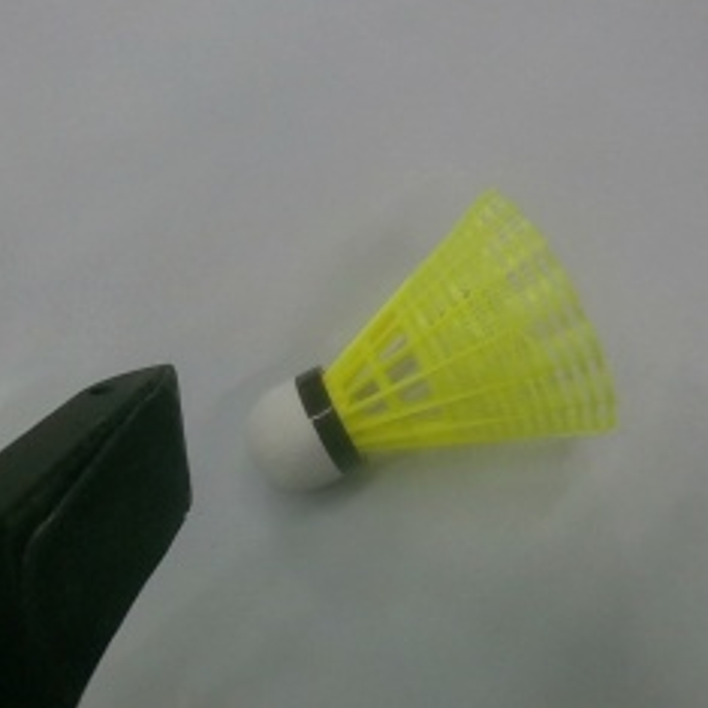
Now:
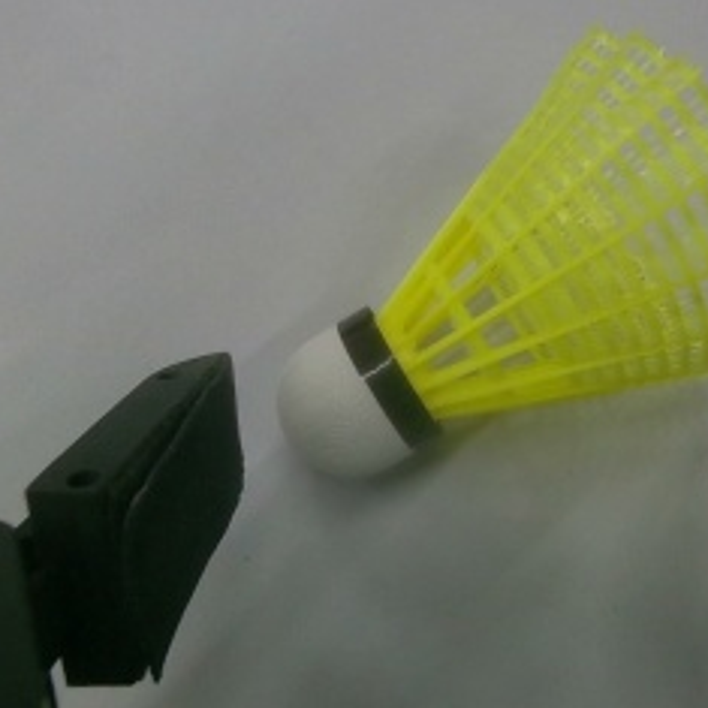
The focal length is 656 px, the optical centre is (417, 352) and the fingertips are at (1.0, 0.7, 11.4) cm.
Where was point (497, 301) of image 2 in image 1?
[410, 373]
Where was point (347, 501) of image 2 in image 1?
[294, 509]
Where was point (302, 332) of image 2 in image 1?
[268, 381]
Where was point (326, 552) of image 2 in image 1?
[272, 547]
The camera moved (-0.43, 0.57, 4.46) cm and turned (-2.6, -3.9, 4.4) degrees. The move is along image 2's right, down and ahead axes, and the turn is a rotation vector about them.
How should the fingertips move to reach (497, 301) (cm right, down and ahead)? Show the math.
Same point in image 1: (410, 373)
Lens distortion: small
Corrected for the turn = (410, 373) rotated by (2.6, 3.9, -4.4) degrees = (455, 342)
Shift in x = 455 - 497 = -42 px
Pixels from centre = 455 - 417 = 38 px
Depth = (focal length * move right - pixels from centre * move ahead) / shift = (656 * (-0.43) - 38 * 4.46) / (-42) = (-282.08 - 169.48) / (-42) = -451.56 / (-42) = 10.8 cm
Right of the camera = (x - centre x) * depth / focal length = (497 - 417) * 10.8 / 656 = 1.3 cm
Down from the camera = (y - centre y) * depth / focal length = (301 - 352) * 10.8 / 656 = -0.8 cm
Offset = (right, down, depth) - fingertips = (1.3, -0.8, 10.8) - (1.0, 0.7, 11.4) = (0.3, -1.5, -0.6) cm
Between the fingers? maybe
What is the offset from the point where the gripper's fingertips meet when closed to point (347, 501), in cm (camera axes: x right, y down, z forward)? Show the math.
Same point in image 1: (294, 509)
Lens distortion: small, but the point shifts too little to triangulate reliably
Depth by eye: about 12.4 cm
Right of the camera = (x - centre x) * depth / focal length = (347 - 417) * 12.4 / 656 = -1.3 cm
Down from the camera = (y - centre y) * depth / focal length = (501 - 352) * 12.4 / 656 = 2.8 cm
Offset = (right, down, depth) - fingertips = (-1.3, 2.8, 12.4) - (1.0, 0.7, 11.4) = (-2.3, 2.1, 1.0) cm
Between the fingers? no
